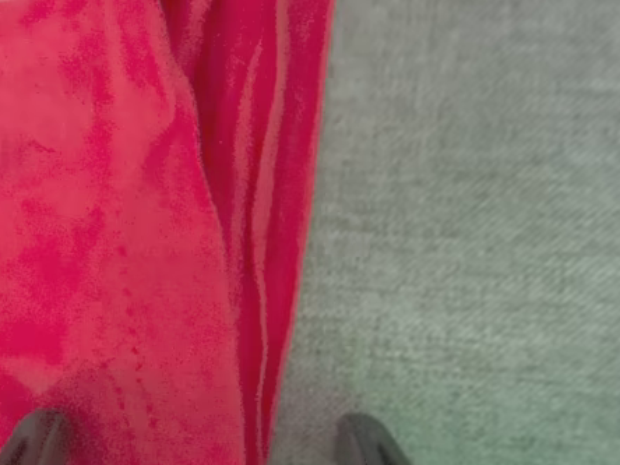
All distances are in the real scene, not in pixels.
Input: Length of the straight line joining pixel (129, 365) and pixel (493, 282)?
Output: 0.055 m.
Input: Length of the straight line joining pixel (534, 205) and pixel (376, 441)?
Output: 0.043 m.
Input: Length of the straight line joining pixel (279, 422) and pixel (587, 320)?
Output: 0.047 m.
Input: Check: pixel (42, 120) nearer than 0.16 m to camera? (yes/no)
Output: Yes.
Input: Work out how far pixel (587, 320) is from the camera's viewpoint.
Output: 0.106 m.
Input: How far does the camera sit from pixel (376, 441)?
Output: 0.093 m.
